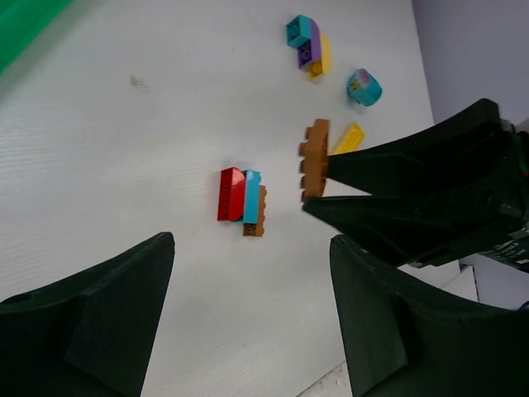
If we want the red lego at (232, 177) and the brown lego at (312, 149) less likely to touch, which way should the brown lego at (312, 149) be nudged sideways in the picture, left or right?
[A] left [B] right
Answer: B
Suppose I mirror this picture across its vertical axis. Would the green tray at (25, 18) then appear on the right or left?
[A] right [B] left
Answer: A
Would a rightward swipe starting at the brown lego at (312, 149), as seen by the camera, head toward the red lego at (232, 177)?
[A] no [B] yes
Answer: A
Pushing it away from the image centre, which direction does the green tray at (25, 18) go: right or left?
[A] right [B] left
Answer: B
